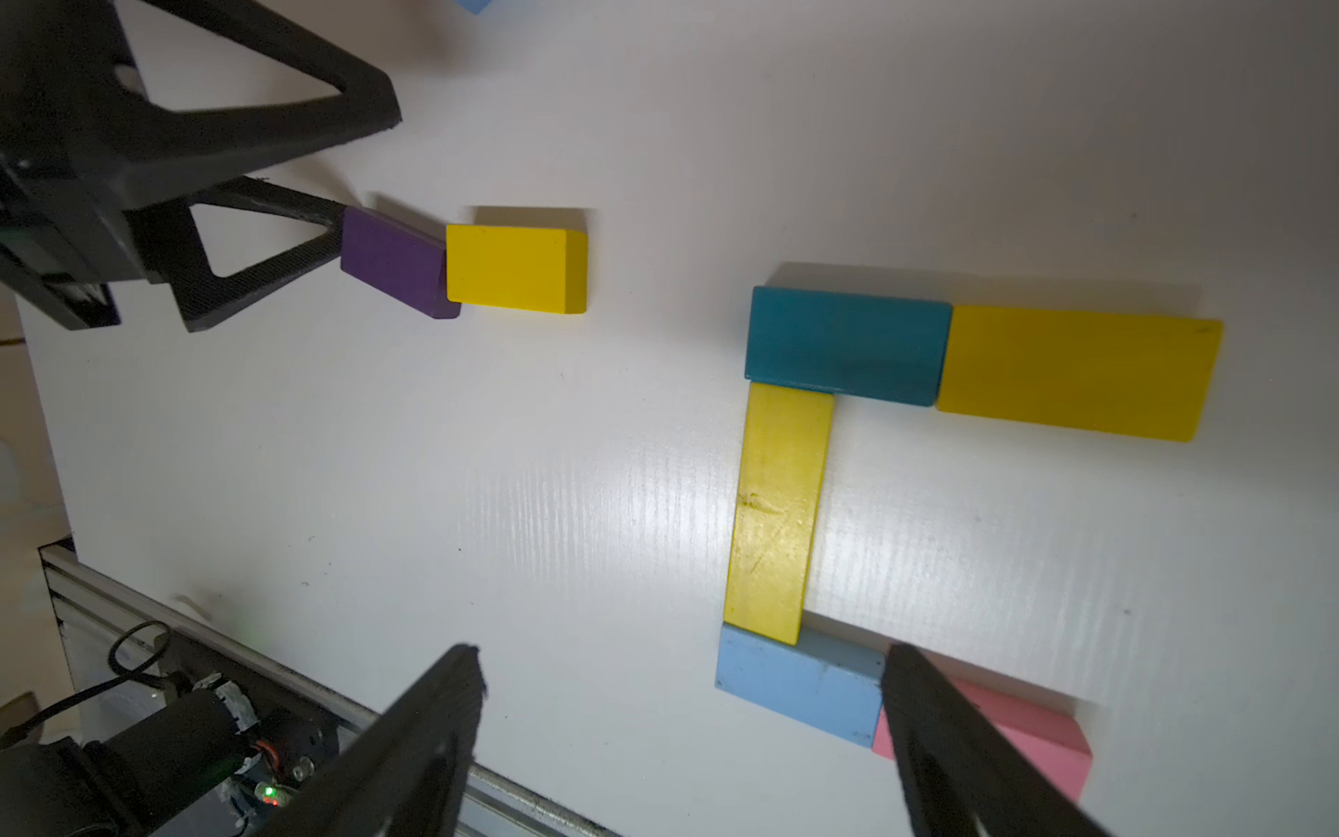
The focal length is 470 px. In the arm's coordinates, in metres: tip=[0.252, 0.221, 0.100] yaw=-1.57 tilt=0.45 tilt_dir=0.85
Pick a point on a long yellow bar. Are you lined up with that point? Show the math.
Long yellow bar: at (779, 510)
Spot straight below the gripper: (755, 522)
Gap right in the picture ≈ 0.008 m
Gap up in the picture ≈ 0.005 m
Picture right, in the arm's axes = (cos(yaw), sin(yaw)) = (cos(-1.57), sin(-1.57)) = (0.001, -1.000)
Picture up, in the arm's axes = (-sin(yaw), cos(yaw)) = (1.000, 0.001)
Move = gap right · picture right + gap up · picture up = 0.008 · (0.001, -1.000) + 0.005 · (1.000, 0.001) = (0.005, -0.008) m
Goal = tip + move = (0.252, 0.221) + (0.005, -0.008) = (0.257, 0.213) m
Length of the move = √(0.005² + (-0.008)²) = 0.009 m
Lined up (within 0.02 m)? 0.009 < 0.02, so yes
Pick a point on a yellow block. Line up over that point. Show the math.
Yellow block: at (1079, 371)
Spot straight below the gripper: (755, 522)
Gap right in the picture ≈ 0.088 m
Gap up in the picture ≈ 0.056 m
Picture right, in the arm's axes = (cos(yaw), sin(yaw)) = (cos(-1.57), sin(-1.57)) = (0.001, -1.000)
Picture up, in the arm's axes = (-sin(yaw), cos(yaw)) = (1.000, 0.001)
Move = gap right · picture right + gap up · picture up = 0.088 · (0.001, -1.000) + 0.056 · (1.000, 0.001) = (0.056, -0.088) m
Goal = tip + move = (0.252, 0.221) + (0.056, -0.088) = (0.308, 0.133) m
Length of the move = √(0.056² + (-0.088)²) = 0.104 m
Already lined up (within 0.02 m)? 0.104 ≥ 0.02, so no
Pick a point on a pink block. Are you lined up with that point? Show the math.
Pink block: at (1044, 741)
Spot straight below the gripper: (755, 522)
Gap right in the picture ≈ 0.095 m
Gap up in the picture ≈ -0.055 m
Picture right, in the arm's axes = (cos(yaw), sin(yaw)) = (cos(-1.57), sin(-1.57)) = (0.001, -1.000)
Picture up, in the arm's axes = (-sin(yaw), cos(yaw)) = (1.000, 0.001)
Move = gap right · picture right + gap up · picture up = 0.095 · (0.001, -1.000) + (-0.055) · (1.000, 0.001) = (-0.055, -0.095) m
Goal = tip + move = (0.252, 0.221) + (-0.055, -0.095) = (0.197, 0.126) m
Length of the move = √((-0.055)² + (-0.095)²) = 0.110 m
Lined up (within 0.02 m)? 0.110 ≥ 0.02, so no
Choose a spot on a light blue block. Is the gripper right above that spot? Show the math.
Light blue block: at (796, 685)
Spot straight below the gripper: (755, 522)
Gap right in the picture ≈ 0.018 m
Gap up in the picture ≈ -0.056 m
Picture right, in the arm's axes = (cos(yaw), sin(yaw)) = (cos(-1.57), sin(-1.57)) = (0.001, -1.000)
Picture up, in the arm's axes = (-sin(yaw), cos(yaw)) = (1.000, 0.001)
Move = gap right · picture right + gap up · picture up = 0.018 · (0.001, -1.000) + (-0.056) · (1.000, 0.001) = (-0.056, -0.018) m
Goal = tip + move = (0.252, 0.221) + (-0.056, -0.018) = (0.196, 0.203) m
Length of the move = √((-0.056)² + (-0.018)²) = 0.059 m
Lined up (within 0.02 m)? 0.059 ≥ 0.02, so no
